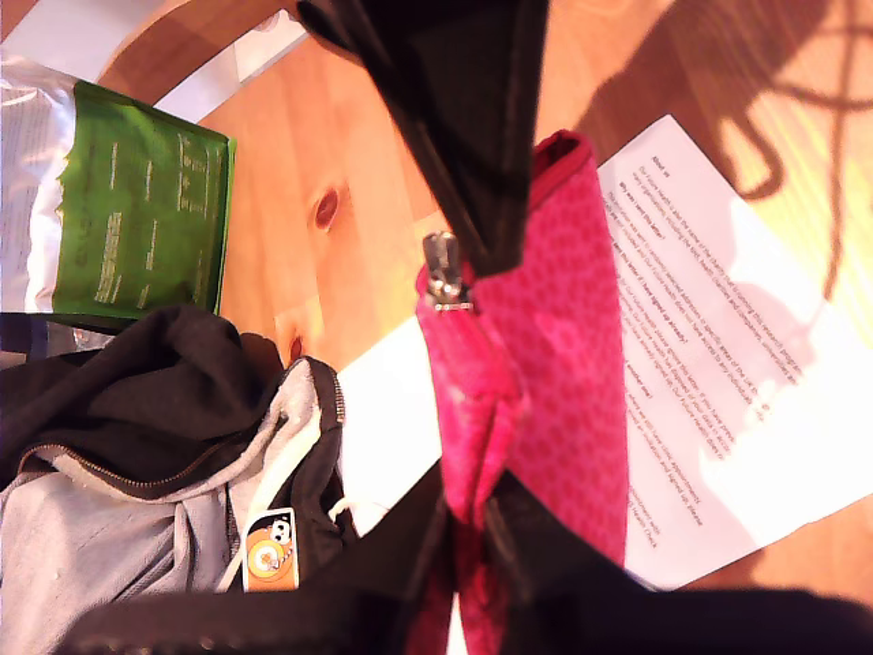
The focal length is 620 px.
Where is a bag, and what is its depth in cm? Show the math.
Position in the image: (116, 187)
Opposite edges: (97, 325), (119, 94)
Apparent size = √((119 - 97)² + (325 - 94)²) = 232 px
Physical size ≈ 17.2 cm
Depth = focal length · physical size / apparent size = 620 · 17.2 / 232 = 46.0 cm
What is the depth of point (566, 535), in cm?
9.2
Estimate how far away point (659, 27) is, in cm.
35.1
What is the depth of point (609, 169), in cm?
35.4
